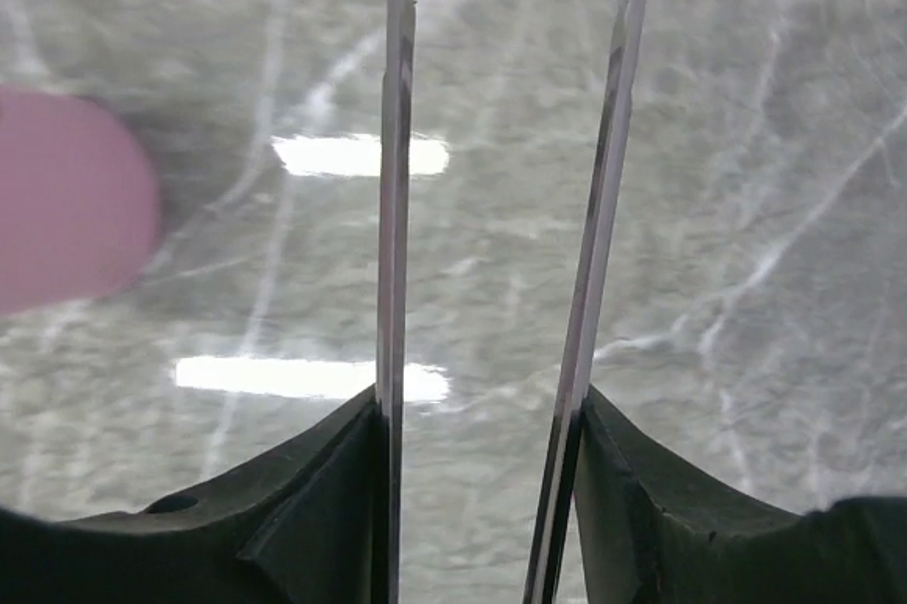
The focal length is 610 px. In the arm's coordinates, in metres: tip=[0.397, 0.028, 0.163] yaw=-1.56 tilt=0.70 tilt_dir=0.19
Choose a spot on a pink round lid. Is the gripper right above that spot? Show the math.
Pink round lid: pixel (75, 181)
Spot straight below the gripper: (543, 296)
Gap right in the picture ≈ -0.199 m
Gap up in the picture ≈ 0.054 m
Picture right, in the arm's axes = (cos(yaw), sin(yaw)) = (cos(-1.56), sin(-1.56)) = (0.011, -1.000)
Picture up, in the arm's axes = (-sin(yaw), cos(yaw)) = (1.000, 0.011)
Move = gap right × picture right + gap up × picture up = -0.199 × (0.011, -1.000) + 0.054 × (1.000, 0.011) = (0.052, 0.200) m
Goal = tip + move = (0.397, 0.028) + (0.052, 0.200) = (0.449, 0.228) m
Distance to move = √(0.052² + 0.200²) = 0.207 m
Lined up (within 0.02 m)? 0.207 ≥ 0.02, so no
